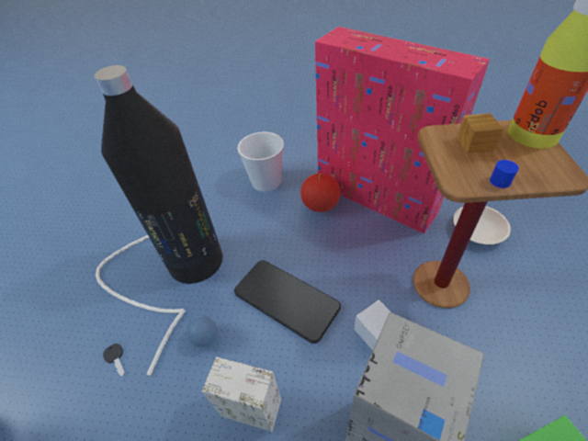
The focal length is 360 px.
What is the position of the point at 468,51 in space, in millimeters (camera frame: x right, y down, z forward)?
(482, -466, 1005)

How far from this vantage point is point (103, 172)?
753 mm

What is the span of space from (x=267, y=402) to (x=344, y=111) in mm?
394

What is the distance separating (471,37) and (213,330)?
1.100 metres

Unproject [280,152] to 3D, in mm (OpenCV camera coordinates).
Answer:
(-23, -118, 625)

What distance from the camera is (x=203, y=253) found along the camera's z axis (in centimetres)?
51.9

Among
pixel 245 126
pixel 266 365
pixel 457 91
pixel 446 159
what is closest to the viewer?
pixel 446 159

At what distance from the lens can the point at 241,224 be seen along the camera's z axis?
2.062ft

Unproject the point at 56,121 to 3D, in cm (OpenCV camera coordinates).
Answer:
(-58.9, -24.5, 90.1)

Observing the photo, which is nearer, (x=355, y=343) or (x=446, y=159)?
(x=446, y=159)

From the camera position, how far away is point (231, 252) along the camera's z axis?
1.934 ft

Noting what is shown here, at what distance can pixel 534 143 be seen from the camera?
35.0 centimetres

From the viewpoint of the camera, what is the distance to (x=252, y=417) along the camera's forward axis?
15.11 inches

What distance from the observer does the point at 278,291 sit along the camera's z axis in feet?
1.722

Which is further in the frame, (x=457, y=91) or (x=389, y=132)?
(x=389, y=132)

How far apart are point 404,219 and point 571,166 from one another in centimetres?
27.7

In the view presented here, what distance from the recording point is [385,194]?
58.6cm

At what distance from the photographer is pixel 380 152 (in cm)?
53.8

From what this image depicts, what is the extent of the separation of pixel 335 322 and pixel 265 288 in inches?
4.35

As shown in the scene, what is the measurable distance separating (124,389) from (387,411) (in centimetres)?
36.2

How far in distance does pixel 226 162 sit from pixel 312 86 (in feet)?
1.132

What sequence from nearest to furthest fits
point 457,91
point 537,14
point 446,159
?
1. point 446,159
2. point 457,91
3. point 537,14
